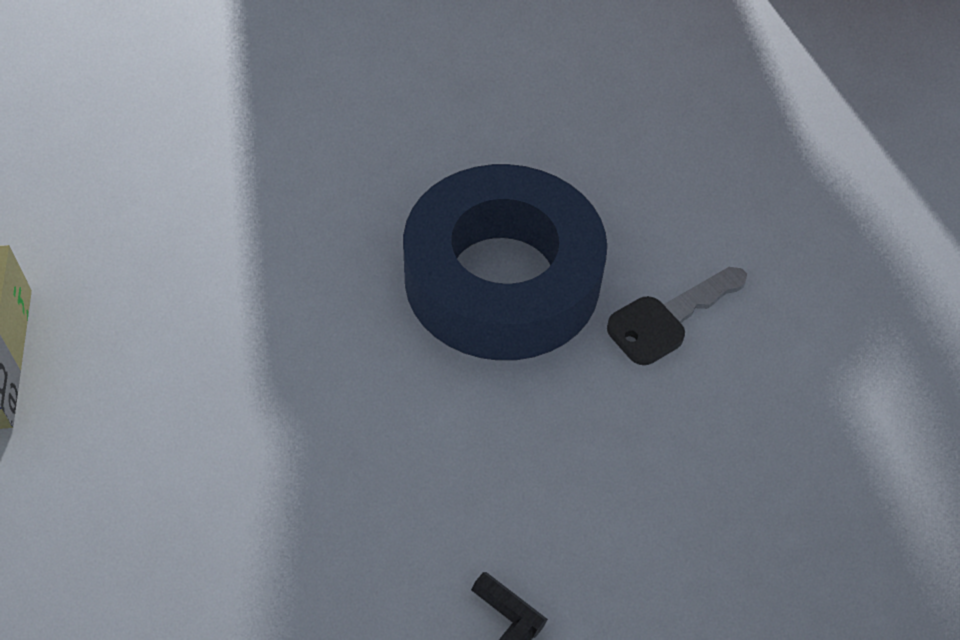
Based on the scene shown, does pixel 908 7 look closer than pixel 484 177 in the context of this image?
No

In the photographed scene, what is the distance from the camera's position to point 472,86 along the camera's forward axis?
0.400 meters

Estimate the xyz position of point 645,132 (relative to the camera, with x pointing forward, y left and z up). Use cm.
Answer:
(39.0, -5.7, 6.4)

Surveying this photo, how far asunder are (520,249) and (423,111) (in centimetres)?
6.8

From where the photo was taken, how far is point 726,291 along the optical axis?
0.350 metres

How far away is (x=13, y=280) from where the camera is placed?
32.7 cm

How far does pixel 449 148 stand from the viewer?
383 mm

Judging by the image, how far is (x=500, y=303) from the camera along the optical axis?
0.324 m

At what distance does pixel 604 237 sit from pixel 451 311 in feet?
0.173

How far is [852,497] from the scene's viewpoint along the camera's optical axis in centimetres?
31.3

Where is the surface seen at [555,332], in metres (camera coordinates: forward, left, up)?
(0.330, -0.022, -0.004)

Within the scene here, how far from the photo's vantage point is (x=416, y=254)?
13.11 inches

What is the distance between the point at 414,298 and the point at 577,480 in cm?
7.2

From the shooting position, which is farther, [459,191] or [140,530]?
[459,191]

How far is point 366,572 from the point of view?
0.297 m

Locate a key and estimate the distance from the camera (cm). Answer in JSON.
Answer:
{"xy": [667, 318], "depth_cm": 34.2}

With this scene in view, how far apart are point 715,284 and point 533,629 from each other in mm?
125

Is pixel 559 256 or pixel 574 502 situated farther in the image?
pixel 559 256
